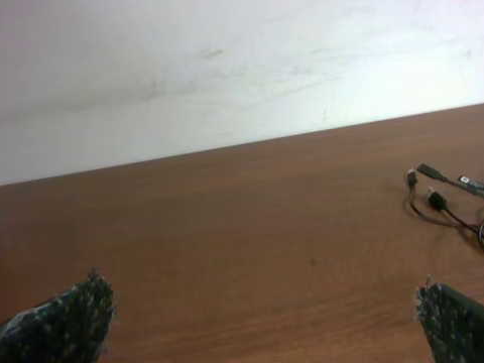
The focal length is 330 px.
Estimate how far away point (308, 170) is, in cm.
50.7
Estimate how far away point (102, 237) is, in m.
0.436
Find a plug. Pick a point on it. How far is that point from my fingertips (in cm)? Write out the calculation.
Where the fingertips would meet: pixel (270, 297), depth ≈ 9.5 cm
Plug: pixel (436, 200), depth ≈ 39.5 cm
Ahead = object depth − fingertip depth = 39.5 − 9.5 = 30.0 cm
Right of the fingertips ≈ 19.7 cm
Down from the fingertips ≈ -1.2 cm
Straight-line distance = √(ahead² + right² + down²) = √(30.0² + 19.7² + (-1.2)²) = 35.9 cm
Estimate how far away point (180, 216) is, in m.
0.451
